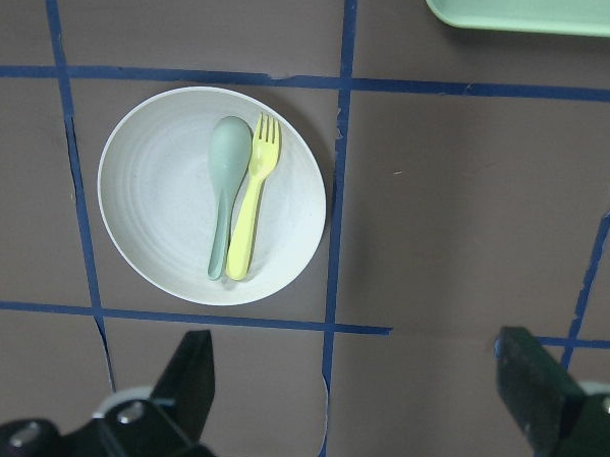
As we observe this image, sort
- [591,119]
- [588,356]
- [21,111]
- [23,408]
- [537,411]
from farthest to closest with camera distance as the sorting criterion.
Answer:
[23,408], [588,356], [21,111], [591,119], [537,411]

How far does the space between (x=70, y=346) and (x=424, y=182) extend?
0.401 m

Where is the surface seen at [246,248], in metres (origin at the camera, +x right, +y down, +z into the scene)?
(-0.053, 0.019, 0.436)

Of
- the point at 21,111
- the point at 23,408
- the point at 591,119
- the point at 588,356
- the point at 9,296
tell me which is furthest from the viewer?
the point at 23,408

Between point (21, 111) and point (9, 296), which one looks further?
point (9, 296)

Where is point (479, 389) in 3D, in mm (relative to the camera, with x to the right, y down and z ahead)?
(181, 167, 490)

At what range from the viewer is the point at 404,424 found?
0.516 meters

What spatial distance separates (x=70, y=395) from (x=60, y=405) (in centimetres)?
2.2

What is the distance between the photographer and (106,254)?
18.48 inches

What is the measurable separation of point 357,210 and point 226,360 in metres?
0.216

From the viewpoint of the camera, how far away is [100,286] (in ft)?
1.584

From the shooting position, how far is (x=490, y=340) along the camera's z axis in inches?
18.40

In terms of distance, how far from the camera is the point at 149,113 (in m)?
0.392

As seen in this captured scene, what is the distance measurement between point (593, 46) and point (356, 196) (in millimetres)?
220

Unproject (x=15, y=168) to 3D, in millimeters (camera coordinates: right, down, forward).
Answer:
(-263, -55, 441)

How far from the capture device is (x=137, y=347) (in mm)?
507

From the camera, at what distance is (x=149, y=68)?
39.8 centimetres

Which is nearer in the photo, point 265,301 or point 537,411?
point 537,411

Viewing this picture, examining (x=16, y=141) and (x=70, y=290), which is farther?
(x=70, y=290)

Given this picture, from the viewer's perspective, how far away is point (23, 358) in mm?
524

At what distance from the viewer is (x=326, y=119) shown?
40.2 centimetres

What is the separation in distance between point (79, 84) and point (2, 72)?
0.066m

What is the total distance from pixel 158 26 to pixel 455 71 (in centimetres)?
24.1
